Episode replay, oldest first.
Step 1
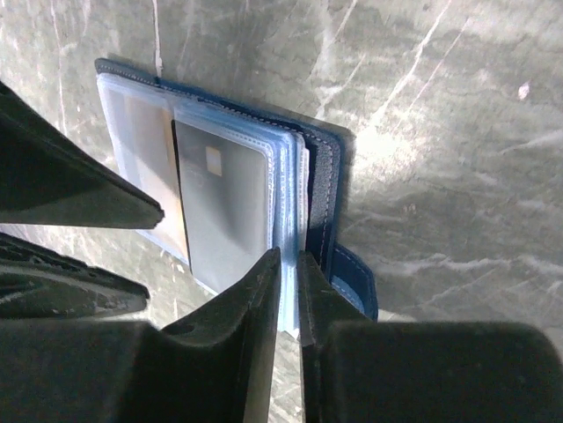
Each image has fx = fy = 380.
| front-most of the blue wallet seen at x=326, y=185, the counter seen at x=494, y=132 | The counter |
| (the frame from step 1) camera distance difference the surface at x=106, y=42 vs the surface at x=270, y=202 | 61 mm |
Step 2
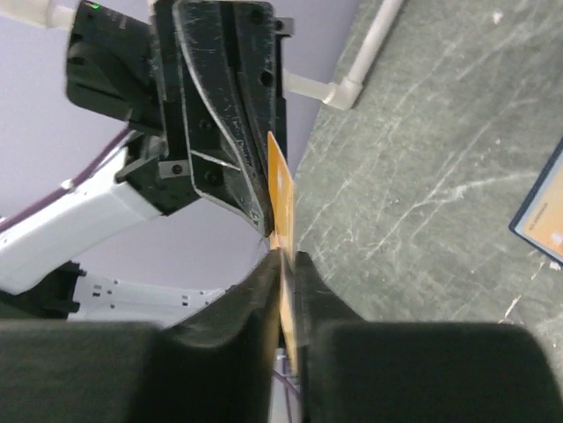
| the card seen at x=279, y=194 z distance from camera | 155 mm |
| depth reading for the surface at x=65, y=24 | 446 mm |
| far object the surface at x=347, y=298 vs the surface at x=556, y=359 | The surface at x=347, y=298 |
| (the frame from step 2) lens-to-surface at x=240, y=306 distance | 89 mm |
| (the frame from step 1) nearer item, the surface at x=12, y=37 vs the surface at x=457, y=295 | The surface at x=457, y=295 |
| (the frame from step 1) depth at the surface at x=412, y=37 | 96 mm |
